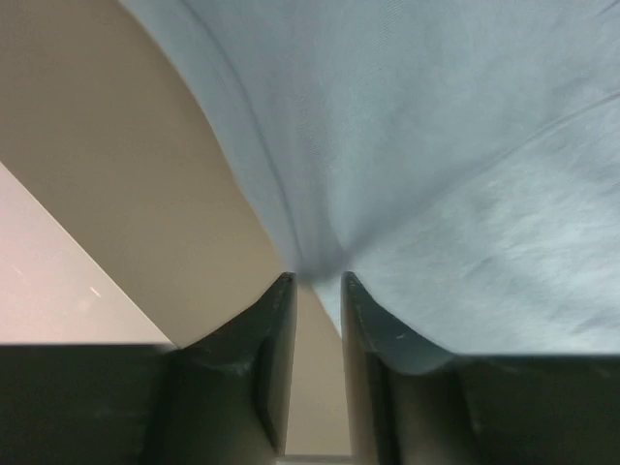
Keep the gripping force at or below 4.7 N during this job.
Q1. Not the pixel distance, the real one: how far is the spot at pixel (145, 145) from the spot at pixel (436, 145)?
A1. 5.5 inches

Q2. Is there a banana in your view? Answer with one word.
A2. No

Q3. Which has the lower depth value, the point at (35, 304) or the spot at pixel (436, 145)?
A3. The spot at pixel (436, 145)

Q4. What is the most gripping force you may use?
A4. I may use at most 4.7 N of gripping force.

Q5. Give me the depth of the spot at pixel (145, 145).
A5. 7.5 inches

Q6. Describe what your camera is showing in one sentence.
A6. Two dark gripper fingers are at the edge of a creased blue-grey cloth, which lies over a plain tan surface with a pale pinkish area at the left.

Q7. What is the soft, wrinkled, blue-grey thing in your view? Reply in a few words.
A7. A piece of fabric

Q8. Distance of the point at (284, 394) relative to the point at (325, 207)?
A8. 4.1 inches

